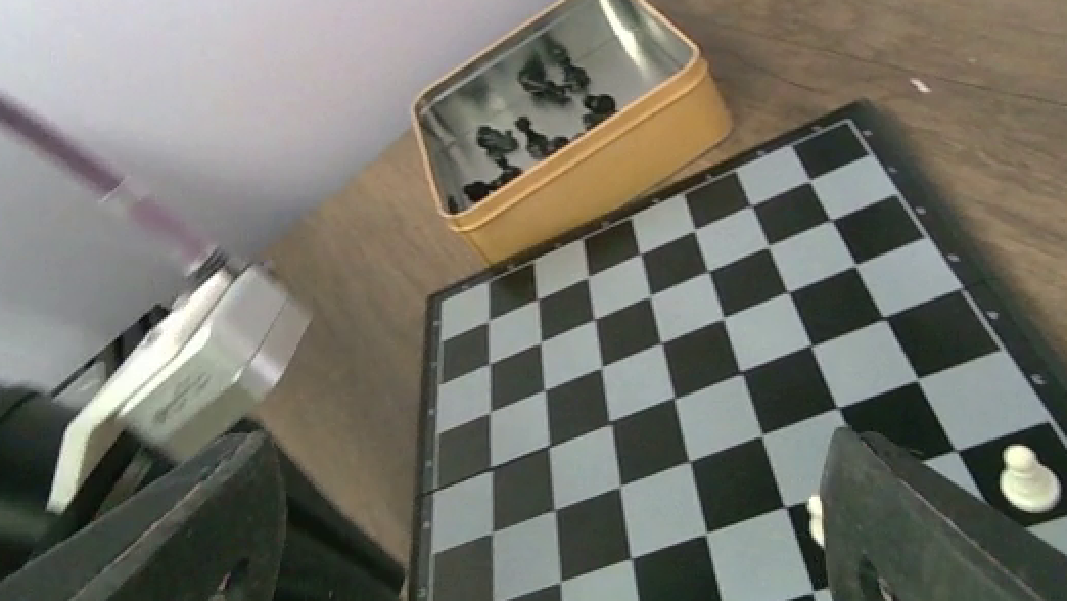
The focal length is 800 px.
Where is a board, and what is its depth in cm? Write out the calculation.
Position in the image: (644, 383)
Edge pixels: (420, 476), (1052, 354)
Apparent size = sqrt((1052 - 420)^2 + (476 - 354)^2) = 644 px
Actual size: about 27.9 cm
Distance = focal length * actual size / apparent size = 800 * 27.9 / 644 = 34.7 cm
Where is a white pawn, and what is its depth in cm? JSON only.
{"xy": [1029, 485], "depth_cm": 25.0}
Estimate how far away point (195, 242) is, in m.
0.236
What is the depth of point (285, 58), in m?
0.706
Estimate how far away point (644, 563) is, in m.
0.305
